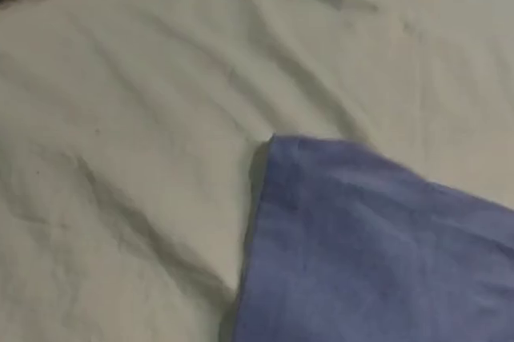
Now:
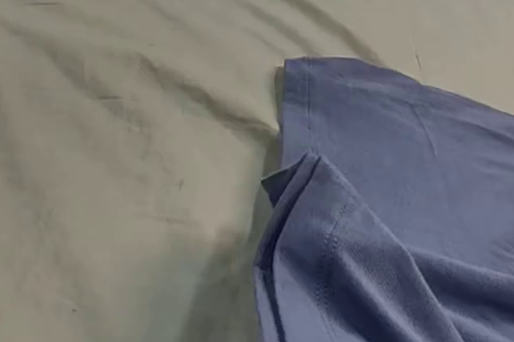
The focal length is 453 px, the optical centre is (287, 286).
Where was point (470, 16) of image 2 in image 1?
[489, 74]
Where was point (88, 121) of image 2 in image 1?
[9, 253]
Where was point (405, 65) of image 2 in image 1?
[406, 159]
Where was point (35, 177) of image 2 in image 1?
out of view
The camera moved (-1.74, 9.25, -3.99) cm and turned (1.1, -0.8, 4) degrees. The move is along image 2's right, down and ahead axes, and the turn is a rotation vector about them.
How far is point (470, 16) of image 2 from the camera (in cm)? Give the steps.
Same point in image 1: (489, 74)
Lens distortion: too large to triangulate
Depth by eye: about 43.4 cm
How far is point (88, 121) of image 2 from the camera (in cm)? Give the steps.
Same point in image 1: (9, 253)
Lens distortion: too large to triangulate
Depth by eye: about 23.5 cm
